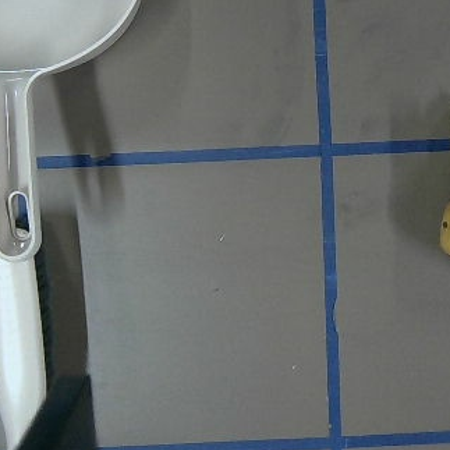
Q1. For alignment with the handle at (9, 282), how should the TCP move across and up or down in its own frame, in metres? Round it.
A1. Left 0.18 m / down 0.06 m.

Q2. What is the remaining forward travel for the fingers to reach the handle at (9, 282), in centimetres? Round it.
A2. Approximately 30 cm.

